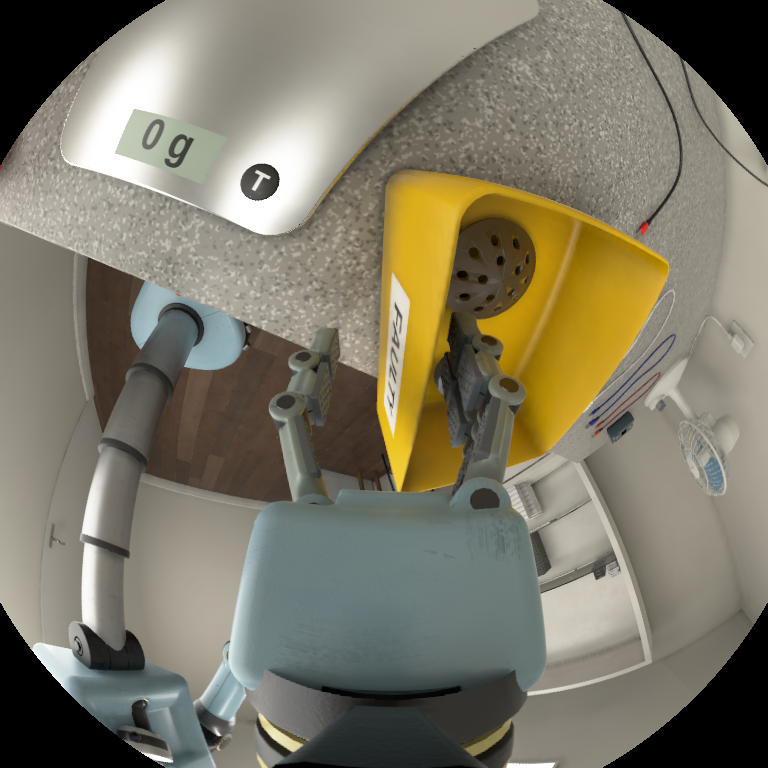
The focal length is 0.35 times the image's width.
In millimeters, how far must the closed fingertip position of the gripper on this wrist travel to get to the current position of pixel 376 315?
40

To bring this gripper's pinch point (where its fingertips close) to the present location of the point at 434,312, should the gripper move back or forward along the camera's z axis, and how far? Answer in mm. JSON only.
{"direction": "back", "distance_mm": 65}

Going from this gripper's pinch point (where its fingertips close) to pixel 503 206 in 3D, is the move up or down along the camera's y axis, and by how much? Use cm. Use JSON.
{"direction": "up", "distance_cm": 8.9}

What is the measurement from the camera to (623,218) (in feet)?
0.435

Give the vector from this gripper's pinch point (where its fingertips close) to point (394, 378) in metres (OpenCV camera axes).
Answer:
(0.001, 0.015, 0.003)

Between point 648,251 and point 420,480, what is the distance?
21.4 cm

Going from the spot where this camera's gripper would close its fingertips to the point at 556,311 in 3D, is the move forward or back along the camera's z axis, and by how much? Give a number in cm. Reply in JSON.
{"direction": "forward", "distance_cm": 3.9}

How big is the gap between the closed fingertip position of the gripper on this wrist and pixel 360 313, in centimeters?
4.2

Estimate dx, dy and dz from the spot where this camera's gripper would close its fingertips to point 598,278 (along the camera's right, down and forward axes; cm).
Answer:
(14.6, -5.6, -1.1)

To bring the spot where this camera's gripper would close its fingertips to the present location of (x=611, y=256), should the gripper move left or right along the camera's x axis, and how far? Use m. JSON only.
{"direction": "right", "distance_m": 0.147}

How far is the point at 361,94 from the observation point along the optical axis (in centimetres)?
6.3

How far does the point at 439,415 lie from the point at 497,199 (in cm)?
18.8

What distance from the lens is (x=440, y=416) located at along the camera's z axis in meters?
0.246

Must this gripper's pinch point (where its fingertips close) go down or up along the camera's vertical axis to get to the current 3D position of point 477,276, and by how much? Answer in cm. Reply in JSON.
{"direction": "up", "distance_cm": 4.7}

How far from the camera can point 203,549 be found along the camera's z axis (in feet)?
5.906

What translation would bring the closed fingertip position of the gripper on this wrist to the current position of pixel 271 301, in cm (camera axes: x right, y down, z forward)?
(-7.3, -3.2, 0.3)

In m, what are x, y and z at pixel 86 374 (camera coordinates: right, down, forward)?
(-1.804, -0.058, 0.878)

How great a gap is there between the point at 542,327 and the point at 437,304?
0.180m

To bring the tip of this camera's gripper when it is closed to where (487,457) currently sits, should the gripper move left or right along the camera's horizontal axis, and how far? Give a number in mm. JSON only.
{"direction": "right", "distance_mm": 24}

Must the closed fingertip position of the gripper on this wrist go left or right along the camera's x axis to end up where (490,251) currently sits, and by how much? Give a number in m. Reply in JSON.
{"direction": "right", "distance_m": 0.058}
